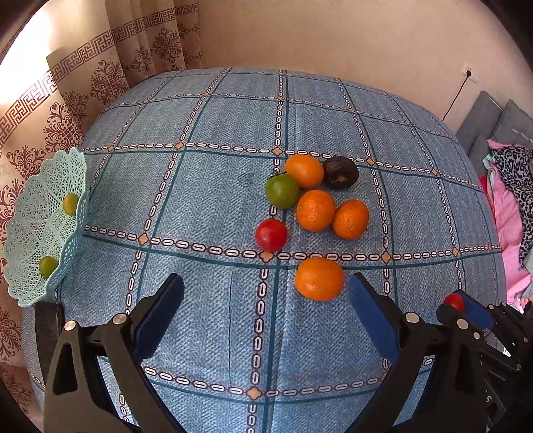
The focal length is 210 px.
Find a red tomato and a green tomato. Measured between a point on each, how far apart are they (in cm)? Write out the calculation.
Red tomato: pixel (270, 233), depth ≈ 17.4 cm
Green tomato: pixel (282, 190), depth ≈ 18.7 cm
Difference across the image ≈ 4.0 cm
Depth difference = 18.7 - 17.4 = 1.3 cm
Straight-line distance = √(difference across the image² + depth difference²) = √(4.0² + 1.3²) = 4.2 cm
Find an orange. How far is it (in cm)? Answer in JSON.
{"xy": [319, 280], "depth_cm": 15.1}
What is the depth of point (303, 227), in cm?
18.5
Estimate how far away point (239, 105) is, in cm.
28.2
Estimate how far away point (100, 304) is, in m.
0.15
